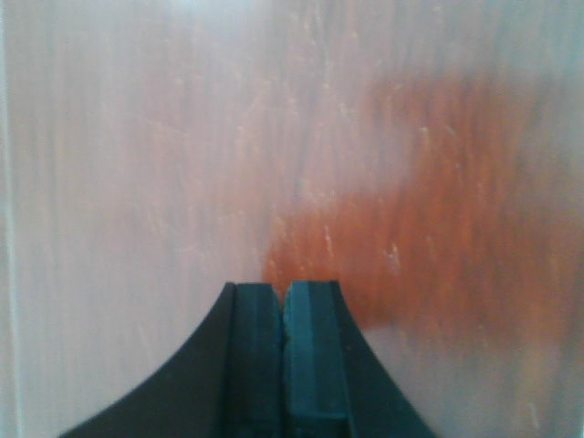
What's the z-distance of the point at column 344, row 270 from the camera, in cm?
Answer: 12.2
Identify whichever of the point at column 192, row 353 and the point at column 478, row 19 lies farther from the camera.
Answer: point at column 478, row 19
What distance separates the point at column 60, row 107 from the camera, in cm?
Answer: 13.7
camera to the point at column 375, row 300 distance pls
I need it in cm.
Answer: 12.1
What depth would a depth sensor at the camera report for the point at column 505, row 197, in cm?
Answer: 10.7
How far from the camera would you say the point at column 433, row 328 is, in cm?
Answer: 11.9
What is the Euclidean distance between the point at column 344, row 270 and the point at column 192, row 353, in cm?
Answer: 5.5
